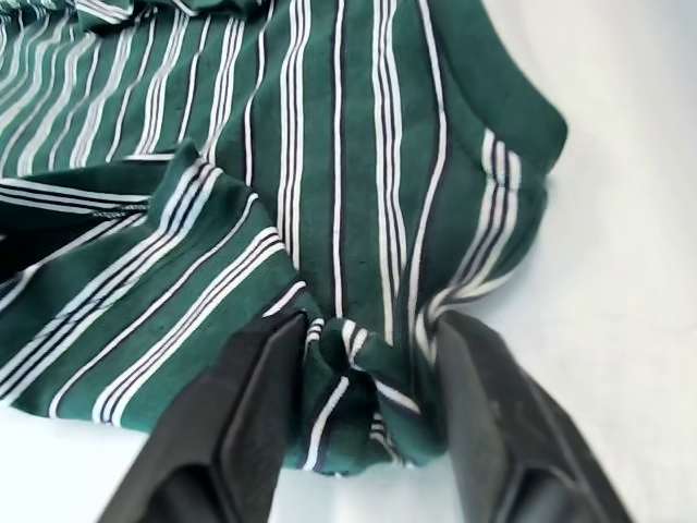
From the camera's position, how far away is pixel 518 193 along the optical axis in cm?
10.3

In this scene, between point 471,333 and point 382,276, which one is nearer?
point 471,333

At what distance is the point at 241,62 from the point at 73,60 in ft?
0.435

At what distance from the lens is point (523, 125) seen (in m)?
0.109

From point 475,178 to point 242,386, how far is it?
0.092 metres

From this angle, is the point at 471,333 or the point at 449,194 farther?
the point at 449,194

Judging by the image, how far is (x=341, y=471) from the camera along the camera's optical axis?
9.3 cm

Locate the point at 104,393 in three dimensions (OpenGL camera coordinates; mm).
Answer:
(-86, -37, -111)

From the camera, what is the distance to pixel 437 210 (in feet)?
0.342

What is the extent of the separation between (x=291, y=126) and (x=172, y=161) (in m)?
0.048

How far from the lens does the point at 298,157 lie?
0.428 feet

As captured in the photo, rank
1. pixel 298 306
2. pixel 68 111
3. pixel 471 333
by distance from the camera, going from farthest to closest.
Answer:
pixel 68 111, pixel 298 306, pixel 471 333

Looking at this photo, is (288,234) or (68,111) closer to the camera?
(288,234)

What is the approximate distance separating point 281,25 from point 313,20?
18mm

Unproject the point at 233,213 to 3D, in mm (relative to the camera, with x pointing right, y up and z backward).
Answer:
(-47, 27, -125)

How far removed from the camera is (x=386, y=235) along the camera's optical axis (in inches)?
4.33

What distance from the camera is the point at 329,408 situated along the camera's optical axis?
0.275 feet

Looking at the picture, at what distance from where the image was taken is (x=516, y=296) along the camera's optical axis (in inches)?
4.07

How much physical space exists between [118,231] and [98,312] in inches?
1.24

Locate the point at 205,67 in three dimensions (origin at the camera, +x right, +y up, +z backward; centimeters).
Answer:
(-7.7, 11.1, -16.8)

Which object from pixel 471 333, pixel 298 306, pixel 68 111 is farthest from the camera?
pixel 68 111

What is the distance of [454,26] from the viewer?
0.124m

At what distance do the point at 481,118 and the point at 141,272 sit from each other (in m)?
0.135
